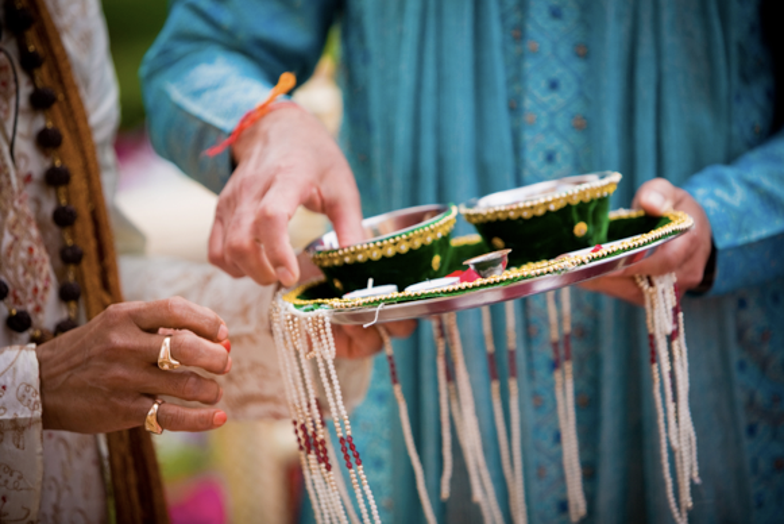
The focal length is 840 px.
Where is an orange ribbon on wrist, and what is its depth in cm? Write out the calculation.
Location: (255, 114)
Edges: (208, 155), (293, 76)
Span in pixels = √((293 − 208)² + (155 − 76)²) = 116 px
Physical span ≈ 9.9 cm
Depth = focal length × physical span / span in pixels = 840 × 9.9 / 116 = 71.7 cm
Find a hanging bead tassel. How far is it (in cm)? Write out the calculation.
Location: (572, 401)
Edges: (564, 288), (580, 517)
Span in pixels = √((580 − 564)² + (517 − 288)²) = 230 px
Physical span ≈ 18.9 cm
Depth = focal length × physical span / span in pixels = 840 × 18.9 / 230 = 69.0 cm
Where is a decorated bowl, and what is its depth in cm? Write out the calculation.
Location: (545, 216)
Edges: (477, 230), (609, 204)
Span in pixels = √((609 − 477)² + (230 − 204)²) = 135 px
Physical span ≈ 9.7 cm
Depth = focal length × physical span / span in pixels = 840 × 9.7 / 135 = 60.4 cm
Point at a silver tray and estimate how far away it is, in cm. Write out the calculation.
Location: (497, 292)
Edges: (332, 322), (686, 230)
Span in pixels = √((686 − 332)² + (322 − 230)²) = 366 px
Physical span ≈ 22.5 cm
Depth = focal length × physical span / span in pixels = 840 × 22.5 / 366 = 51.6 cm
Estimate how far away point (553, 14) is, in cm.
80.4
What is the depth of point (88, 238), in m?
0.692
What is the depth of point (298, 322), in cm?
55.1
